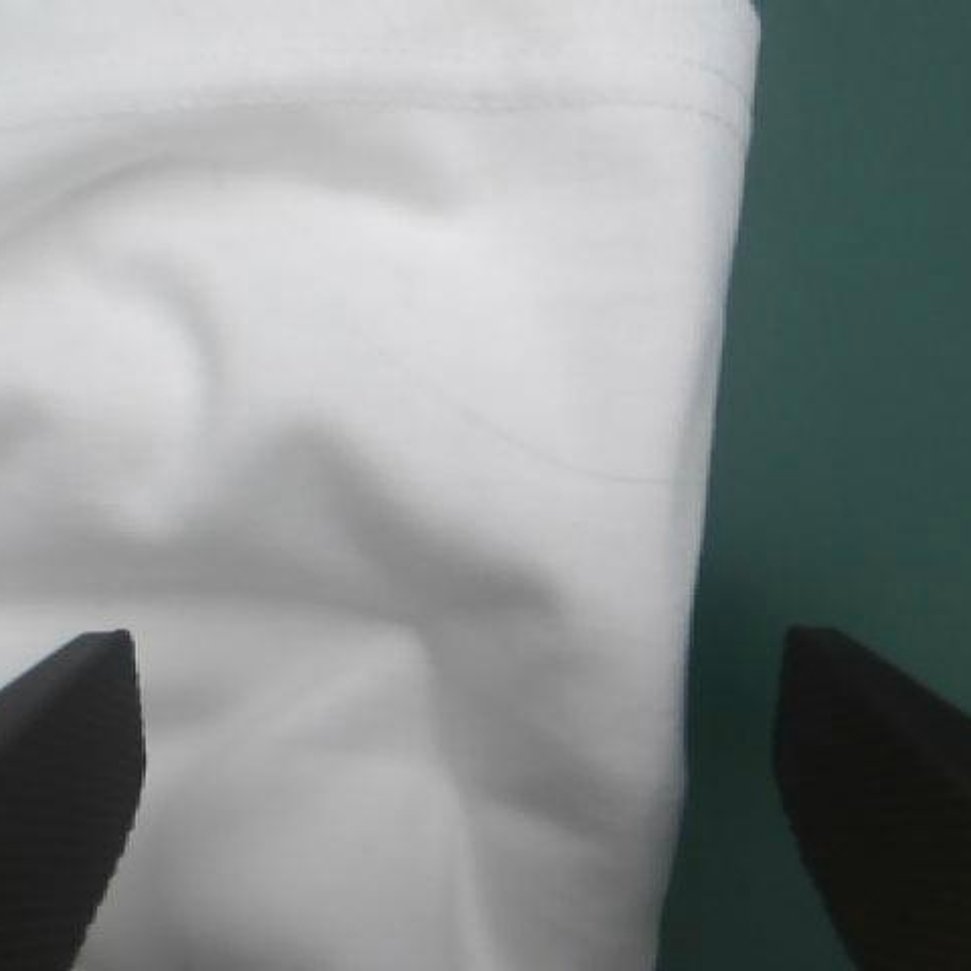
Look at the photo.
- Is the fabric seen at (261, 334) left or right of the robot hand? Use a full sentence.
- Relative to my fingers, the fabric seen at (261, 334) is on my left.
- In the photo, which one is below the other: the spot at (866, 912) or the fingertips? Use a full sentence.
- The spot at (866, 912) appears below the fingertips in the photo.
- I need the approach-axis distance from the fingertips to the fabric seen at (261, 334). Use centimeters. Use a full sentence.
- Only counting the approach direction, the fabric seen at (261, 334) is forward of the fingertip plane by 6.1 centimetres.
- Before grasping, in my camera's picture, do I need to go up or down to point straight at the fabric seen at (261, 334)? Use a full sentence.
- In this camera frame, the fingers aim at the fabric seen at (261, 334) once they move up.
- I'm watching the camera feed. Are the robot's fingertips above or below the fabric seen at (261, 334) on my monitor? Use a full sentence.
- The robot's fingertips appear below the fabric seen at (261, 334) in the image.
